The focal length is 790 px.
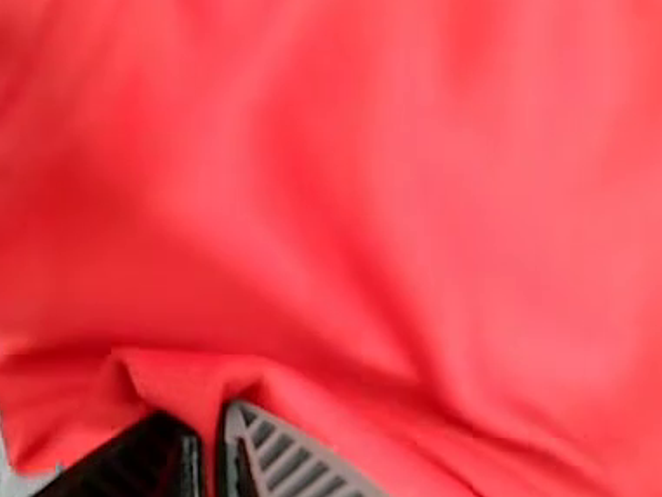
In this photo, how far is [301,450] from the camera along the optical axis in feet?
0.353

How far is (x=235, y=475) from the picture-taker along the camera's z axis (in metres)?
0.112

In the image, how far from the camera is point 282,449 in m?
0.110

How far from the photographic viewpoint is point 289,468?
0.103 m

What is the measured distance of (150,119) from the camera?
0.422 feet

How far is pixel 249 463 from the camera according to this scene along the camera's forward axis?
0.346ft

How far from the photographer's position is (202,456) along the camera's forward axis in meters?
0.119

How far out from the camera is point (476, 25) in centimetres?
14.0

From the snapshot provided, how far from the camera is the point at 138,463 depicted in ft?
0.347
